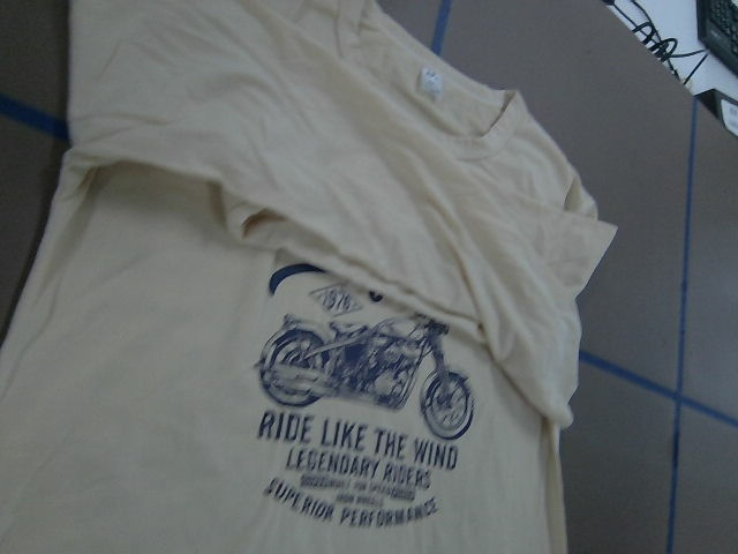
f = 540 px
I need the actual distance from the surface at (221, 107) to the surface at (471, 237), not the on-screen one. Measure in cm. Approximately 22.1 centimeters
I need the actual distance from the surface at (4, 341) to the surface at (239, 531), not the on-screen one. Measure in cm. Approximately 16.8 centimeters
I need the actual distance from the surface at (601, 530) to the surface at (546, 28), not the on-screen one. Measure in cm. Approximately 52.2 centimeters
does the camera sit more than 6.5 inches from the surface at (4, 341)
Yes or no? Yes
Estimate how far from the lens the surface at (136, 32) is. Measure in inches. Approximately 11.9 inches
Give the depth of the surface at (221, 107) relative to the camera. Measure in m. Approximately 0.322 meters
